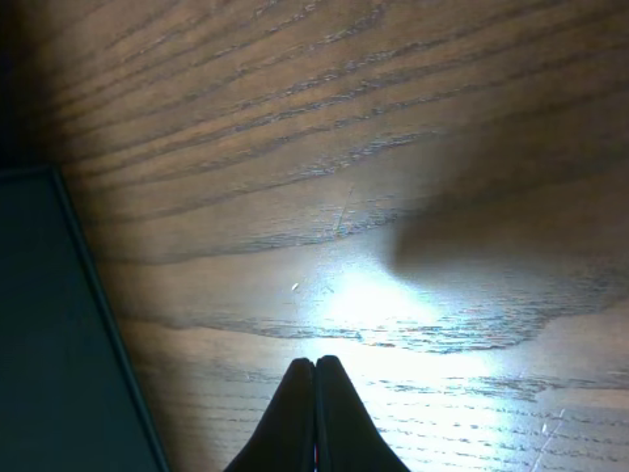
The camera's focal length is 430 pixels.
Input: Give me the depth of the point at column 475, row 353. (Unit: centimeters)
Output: 11.0 centimetres
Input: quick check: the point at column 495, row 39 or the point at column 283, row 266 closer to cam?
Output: The point at column 495, row 39
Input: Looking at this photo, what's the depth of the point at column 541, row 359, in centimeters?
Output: 10.3 centimetres
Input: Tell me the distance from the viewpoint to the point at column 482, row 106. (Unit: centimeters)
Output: 9.2 centimetres
